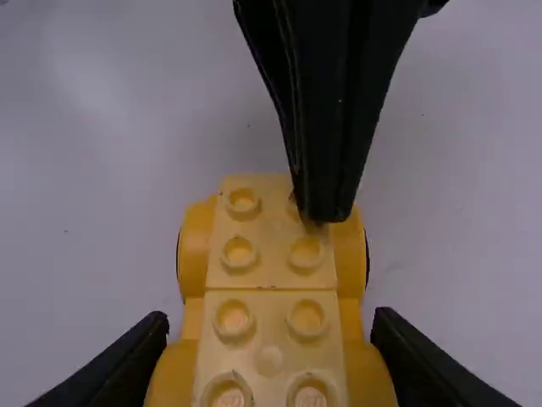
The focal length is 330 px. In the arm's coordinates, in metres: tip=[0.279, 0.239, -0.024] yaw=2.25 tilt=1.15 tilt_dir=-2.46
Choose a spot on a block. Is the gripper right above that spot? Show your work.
Block: pixel (269, 349)
Spot straight below the gripper: (274, 329)
Offset right in the picture ≈ -0.001 m
Offset up in the picture ≈ -0.013 m
Picture right, in the arm's axes = (cos(yaw), sin(yaw)) = (cos(2.25), sin(2.25)) = (-0.628, 0.778)
Picture up, in the arm's axes = (-sin(yaw), cos(yaw)) = (-0.778, -0.628)
Move = offset right × picture right + offset up × picture up = -0.001 × (-0.628, 0.778) + (-0.013) × (-0.778, -0.628) = (0.011, 0.007) m
New position = tip + move = (0.279, 0.239) + (0.011, 0.007) = (0.290, 0.246) m
Distance to move = √(0.011² + 0.007²) = 0.013 m
Lined up (within 0.02 m)? 0.013 < 0.02, so yes
